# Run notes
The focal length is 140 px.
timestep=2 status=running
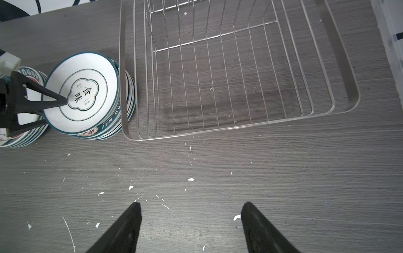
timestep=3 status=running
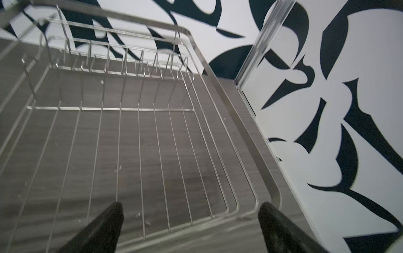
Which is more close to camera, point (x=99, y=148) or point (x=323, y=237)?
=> Point (x=99, y=148).
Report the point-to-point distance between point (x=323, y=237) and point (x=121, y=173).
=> 41.7 cm.
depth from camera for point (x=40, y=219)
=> 15.4 cm.
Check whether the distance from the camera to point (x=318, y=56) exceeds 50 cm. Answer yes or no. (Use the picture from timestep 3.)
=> No.
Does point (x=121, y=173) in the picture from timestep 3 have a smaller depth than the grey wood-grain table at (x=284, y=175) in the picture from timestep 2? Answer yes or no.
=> Yes.
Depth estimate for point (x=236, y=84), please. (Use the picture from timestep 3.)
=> 56.7 cm.
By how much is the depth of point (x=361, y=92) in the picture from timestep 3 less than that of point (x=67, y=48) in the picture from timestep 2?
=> 13.6 cm.
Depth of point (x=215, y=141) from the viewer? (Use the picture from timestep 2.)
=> 29.9 cm.
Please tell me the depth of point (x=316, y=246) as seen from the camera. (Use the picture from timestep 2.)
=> 24.5 cm.
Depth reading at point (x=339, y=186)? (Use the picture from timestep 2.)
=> 25.8 cm.
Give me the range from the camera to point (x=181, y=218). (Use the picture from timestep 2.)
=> 27.8 cm.
